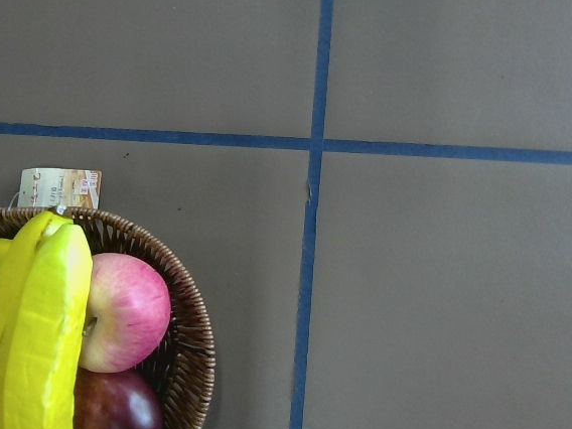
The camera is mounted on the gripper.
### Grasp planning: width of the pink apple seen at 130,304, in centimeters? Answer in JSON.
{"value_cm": 5.6}

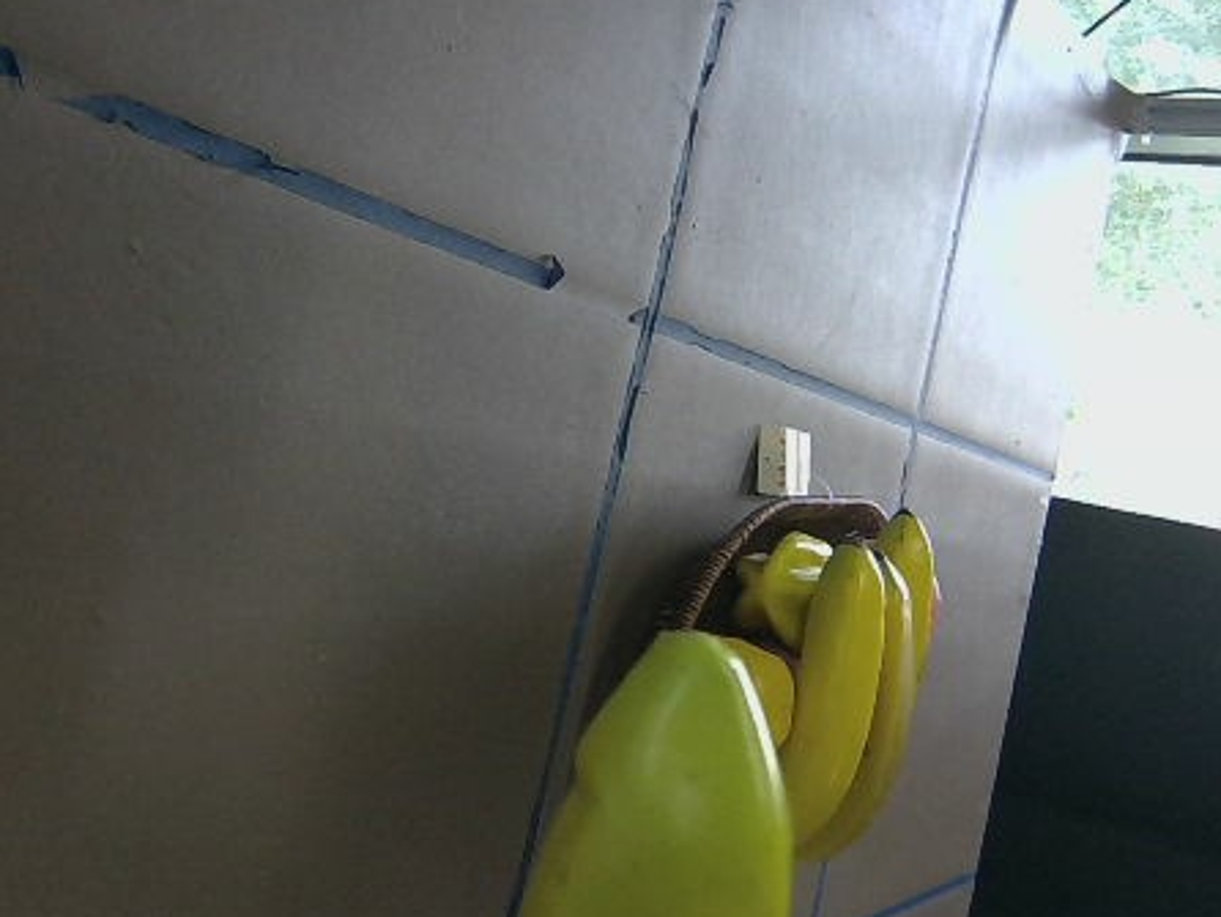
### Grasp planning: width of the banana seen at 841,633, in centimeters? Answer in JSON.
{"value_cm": 4.1}

